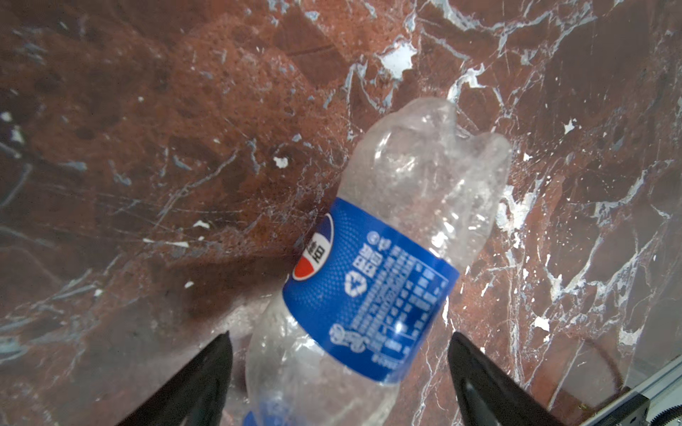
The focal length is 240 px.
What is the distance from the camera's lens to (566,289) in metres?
0.22

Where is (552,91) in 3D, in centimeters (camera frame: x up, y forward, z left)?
(8.0, 16.9, -15.0)

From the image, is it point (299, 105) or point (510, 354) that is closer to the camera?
point (299, 105)

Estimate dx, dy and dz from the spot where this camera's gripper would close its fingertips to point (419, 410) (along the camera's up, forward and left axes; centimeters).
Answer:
(-8.3, 7.9, -5.8)

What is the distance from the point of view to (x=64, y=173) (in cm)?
8.4

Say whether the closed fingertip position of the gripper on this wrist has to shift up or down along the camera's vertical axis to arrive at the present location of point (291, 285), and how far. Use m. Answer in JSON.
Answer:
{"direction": "up", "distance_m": 0.026}

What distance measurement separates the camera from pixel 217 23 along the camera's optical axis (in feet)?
0.30

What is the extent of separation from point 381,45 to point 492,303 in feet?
0.60

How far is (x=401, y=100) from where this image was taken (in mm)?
127

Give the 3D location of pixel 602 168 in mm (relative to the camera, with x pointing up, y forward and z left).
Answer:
(36, 208, -229)

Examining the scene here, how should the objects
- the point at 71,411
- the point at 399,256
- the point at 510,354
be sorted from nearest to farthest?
the point at 399,256
the point at 71,411
the point at 510,354

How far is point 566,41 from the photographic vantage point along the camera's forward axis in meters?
0.17

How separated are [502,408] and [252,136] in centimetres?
12.1

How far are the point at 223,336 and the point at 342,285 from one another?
53 millimetres

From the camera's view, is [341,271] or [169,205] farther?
[169,205]

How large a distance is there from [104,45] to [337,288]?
111 mm

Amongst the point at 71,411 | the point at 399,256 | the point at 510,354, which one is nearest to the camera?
the point at 399,256

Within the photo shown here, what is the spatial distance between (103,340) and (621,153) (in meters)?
0.38

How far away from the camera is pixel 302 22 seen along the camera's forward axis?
10.4 centimetres

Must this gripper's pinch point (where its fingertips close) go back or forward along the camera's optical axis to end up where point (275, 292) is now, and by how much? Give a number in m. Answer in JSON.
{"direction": "forward", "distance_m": 0.025}

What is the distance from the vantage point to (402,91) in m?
0.13

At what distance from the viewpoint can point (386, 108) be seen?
4.90 inches

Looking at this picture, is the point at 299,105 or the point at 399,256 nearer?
the point at 399,256

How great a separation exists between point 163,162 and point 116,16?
4.7 centimetres

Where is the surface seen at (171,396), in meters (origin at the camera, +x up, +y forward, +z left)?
(-0.047, 0.065, 0.046)

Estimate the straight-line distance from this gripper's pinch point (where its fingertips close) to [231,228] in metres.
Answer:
0.07

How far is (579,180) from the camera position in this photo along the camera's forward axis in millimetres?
198
